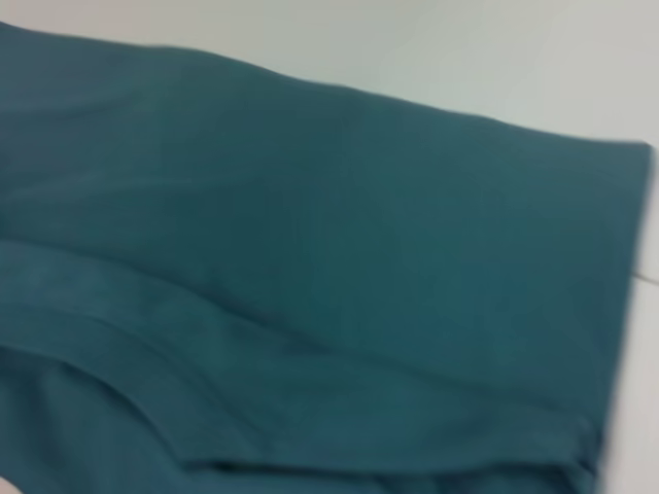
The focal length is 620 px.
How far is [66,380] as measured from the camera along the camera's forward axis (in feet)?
1.013

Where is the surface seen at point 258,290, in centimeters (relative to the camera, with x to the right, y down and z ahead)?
(-4.2, 2.3, 33.6)

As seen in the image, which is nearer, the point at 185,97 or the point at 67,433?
the point at 67,433

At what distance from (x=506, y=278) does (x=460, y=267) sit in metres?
0.024

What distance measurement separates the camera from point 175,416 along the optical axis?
291mm

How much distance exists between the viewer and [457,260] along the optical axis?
34.1 centimetres

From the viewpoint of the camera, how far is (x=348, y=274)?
1.112 feet

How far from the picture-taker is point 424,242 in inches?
13.80

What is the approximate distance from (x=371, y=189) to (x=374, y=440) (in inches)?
6.18

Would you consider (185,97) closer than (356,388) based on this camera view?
No

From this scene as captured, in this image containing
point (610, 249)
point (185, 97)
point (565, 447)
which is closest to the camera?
point (565, 447)

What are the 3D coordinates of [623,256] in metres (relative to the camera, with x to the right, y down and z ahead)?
(0.154, 0.004, 0.337)

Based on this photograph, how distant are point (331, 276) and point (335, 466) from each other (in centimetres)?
10.3

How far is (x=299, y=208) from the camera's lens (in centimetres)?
37.1

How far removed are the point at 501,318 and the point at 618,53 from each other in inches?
9.70

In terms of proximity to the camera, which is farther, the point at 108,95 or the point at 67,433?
the point at 108,95

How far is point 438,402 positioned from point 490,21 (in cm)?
32.0

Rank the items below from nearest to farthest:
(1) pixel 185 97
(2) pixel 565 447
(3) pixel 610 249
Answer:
(2) pixel 565 447 < (3) pixel 610 249 < (1) pixel 185 97

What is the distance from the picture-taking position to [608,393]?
11.40 inches

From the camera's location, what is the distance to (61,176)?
0.401 meters

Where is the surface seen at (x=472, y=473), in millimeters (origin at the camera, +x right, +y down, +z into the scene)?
(58, 97, 269)

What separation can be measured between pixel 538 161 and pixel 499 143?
0.027 m

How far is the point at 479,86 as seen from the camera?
17.06 inches
